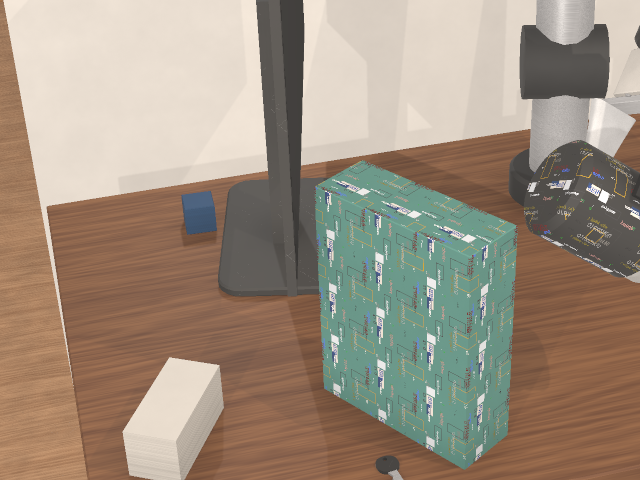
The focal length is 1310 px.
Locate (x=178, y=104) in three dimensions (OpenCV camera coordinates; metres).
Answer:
(-0.185, -0.177, 1.709)

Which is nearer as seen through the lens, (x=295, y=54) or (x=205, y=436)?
(x=205, y=436)

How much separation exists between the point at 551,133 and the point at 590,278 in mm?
170

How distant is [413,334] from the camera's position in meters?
1.06

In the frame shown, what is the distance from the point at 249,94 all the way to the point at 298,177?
538 millimetres

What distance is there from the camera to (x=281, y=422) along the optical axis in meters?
1.15

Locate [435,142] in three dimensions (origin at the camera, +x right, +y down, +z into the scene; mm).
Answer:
(162, -137, 1837)

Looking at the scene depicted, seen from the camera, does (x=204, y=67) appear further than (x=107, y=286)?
Yes

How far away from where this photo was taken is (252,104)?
68.32 inches

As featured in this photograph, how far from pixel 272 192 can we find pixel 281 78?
35.0 cm

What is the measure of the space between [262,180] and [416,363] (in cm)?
47.0

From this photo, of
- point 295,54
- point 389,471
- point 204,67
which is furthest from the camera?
point 204,67

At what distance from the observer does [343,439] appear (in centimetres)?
112.6

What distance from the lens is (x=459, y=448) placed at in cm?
107.9

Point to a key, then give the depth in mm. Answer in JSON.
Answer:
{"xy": [389, 466], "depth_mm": 1090}

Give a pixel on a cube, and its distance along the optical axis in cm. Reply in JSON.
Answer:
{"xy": [199, 212], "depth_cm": 140.2}

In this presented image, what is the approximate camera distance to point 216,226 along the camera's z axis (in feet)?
4.64

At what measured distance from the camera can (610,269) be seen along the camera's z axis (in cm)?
103.9

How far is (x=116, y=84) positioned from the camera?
167.2cm
